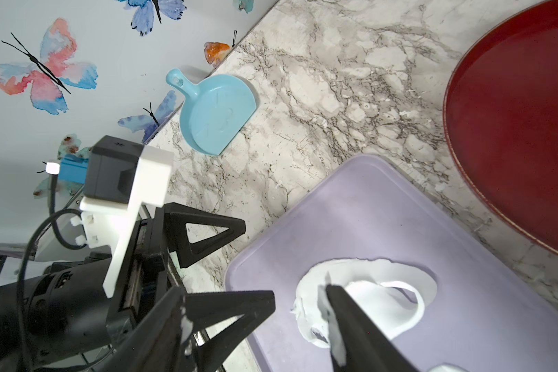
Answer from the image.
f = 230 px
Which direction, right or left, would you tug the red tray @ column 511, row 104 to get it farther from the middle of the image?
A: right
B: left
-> A
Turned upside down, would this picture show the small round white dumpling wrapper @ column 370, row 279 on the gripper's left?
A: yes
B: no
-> A
